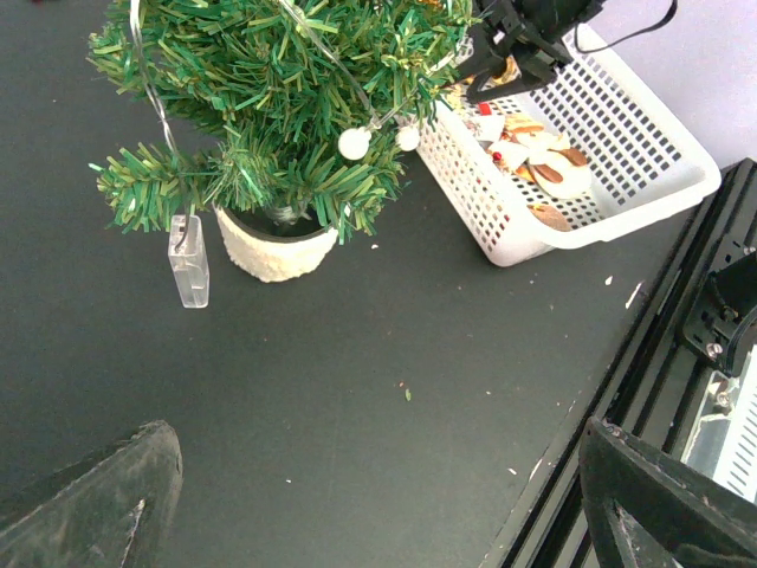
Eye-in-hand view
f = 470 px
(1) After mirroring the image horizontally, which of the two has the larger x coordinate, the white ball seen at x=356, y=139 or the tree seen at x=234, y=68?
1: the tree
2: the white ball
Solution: 1: the tree
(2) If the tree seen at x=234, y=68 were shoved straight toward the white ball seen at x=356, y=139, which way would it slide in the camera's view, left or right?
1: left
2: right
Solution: 2: right
